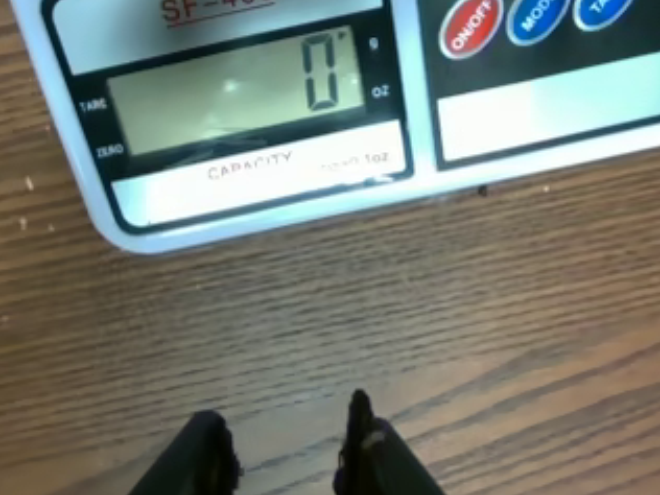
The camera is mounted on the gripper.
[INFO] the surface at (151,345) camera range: 18.1 cm.
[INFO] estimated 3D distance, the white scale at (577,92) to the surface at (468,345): 7.5 cm.
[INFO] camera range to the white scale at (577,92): 15.0 cm.
